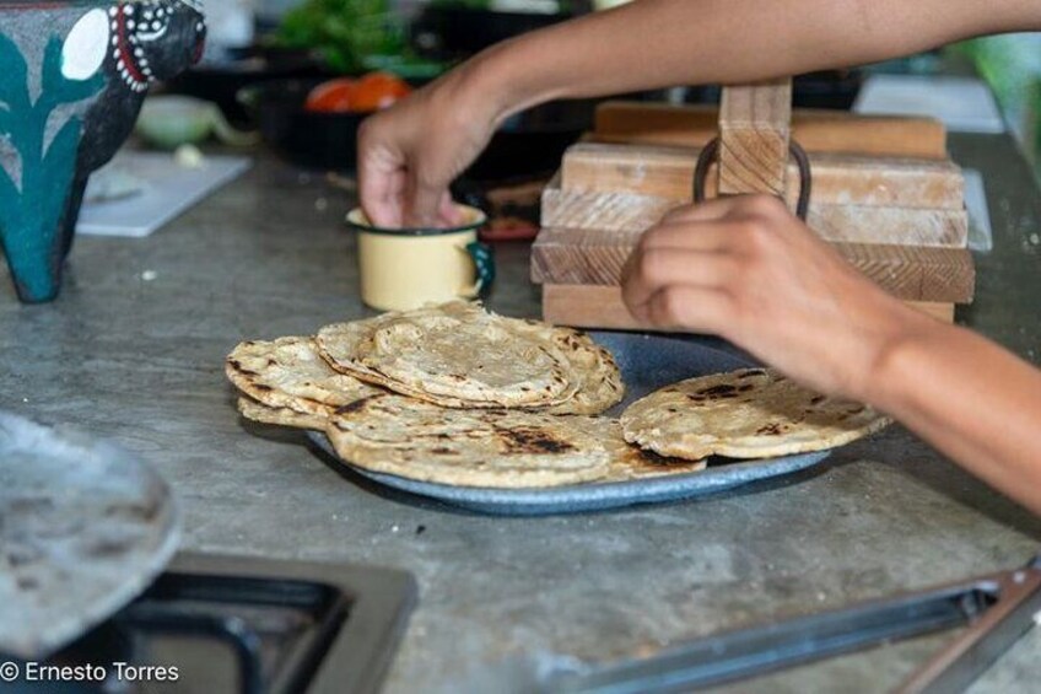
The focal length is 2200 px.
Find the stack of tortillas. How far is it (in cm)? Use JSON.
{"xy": [476, 401], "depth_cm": 110.9}
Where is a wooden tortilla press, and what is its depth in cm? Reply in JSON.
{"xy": [753, 145], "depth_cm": 124.9}
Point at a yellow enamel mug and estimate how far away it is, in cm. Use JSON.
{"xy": [421, 263], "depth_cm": 135.2}
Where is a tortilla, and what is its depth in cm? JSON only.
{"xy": [475, 359], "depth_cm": 115.5}
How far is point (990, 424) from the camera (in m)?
0.984
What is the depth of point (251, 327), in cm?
133.0
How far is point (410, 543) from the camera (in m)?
1.030
